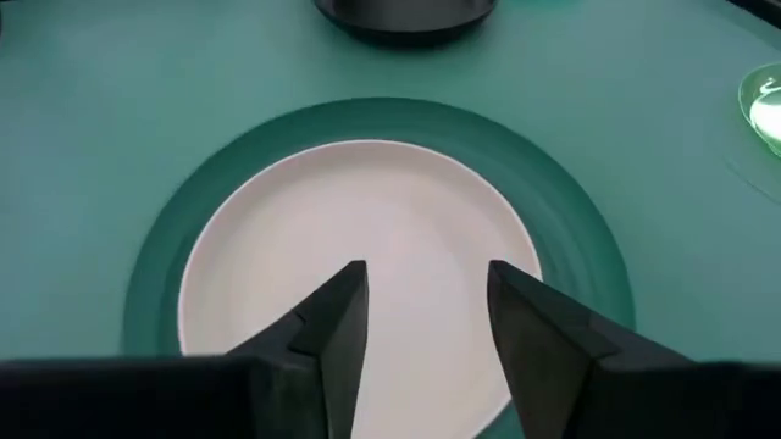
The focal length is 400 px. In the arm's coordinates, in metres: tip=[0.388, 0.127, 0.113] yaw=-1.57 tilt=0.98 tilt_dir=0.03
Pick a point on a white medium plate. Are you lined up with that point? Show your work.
White medium plate: at (378, 201)
Spot straight below the gripper: (422, 385)
Offset right in the image ≈ -0.024 m
Offset up in the image ≈ 0.109 m
Image right, in the arm's axes = (cos(yaw), sin(yaw)) = (cos(-1.57), sin(-1.57)) = (0.001, -1.000)
Image up, in the arm's axes = (-sin(yaw), cos(yaw)) = (1.000, 0.001)
Move = offset right · image right + offset up · image up = -0.024 · (0.001, -1.000) + 0.109 · (1.000, 0.001) = (0.109, 0.024) m
Target = tip + move = (0.388, 0.127) + (0.109, 0.024) = (0.497, 0.151) m
Distance to move = √(0.109² + 0.024²) = 0.112 m
Lined up (within 0.02 m)? 0.112 ≥ 0.02, so no
